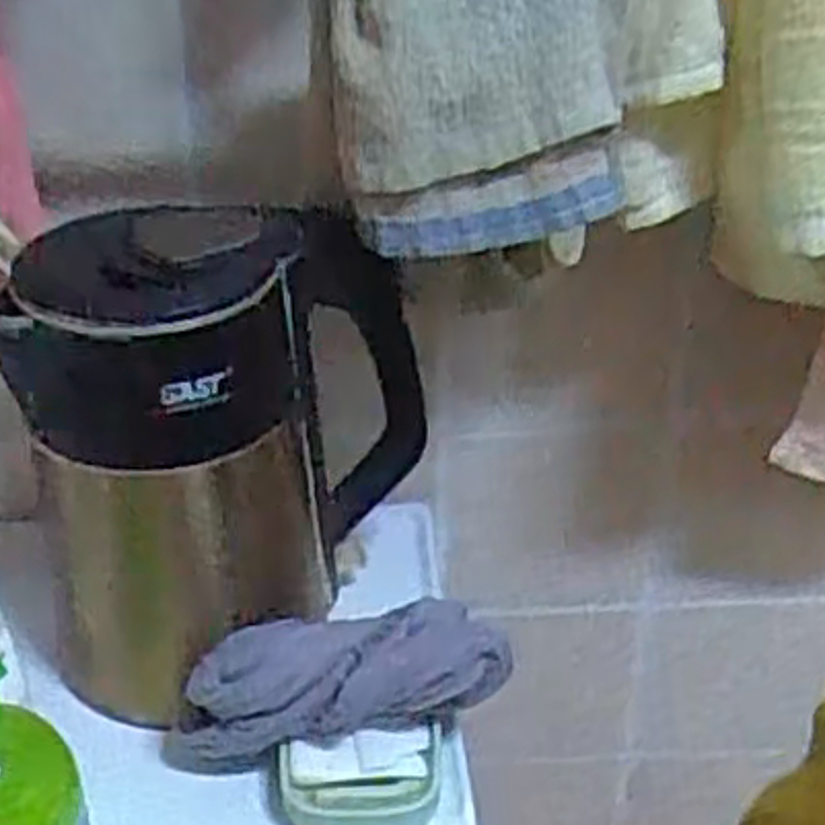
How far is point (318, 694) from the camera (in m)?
0.623
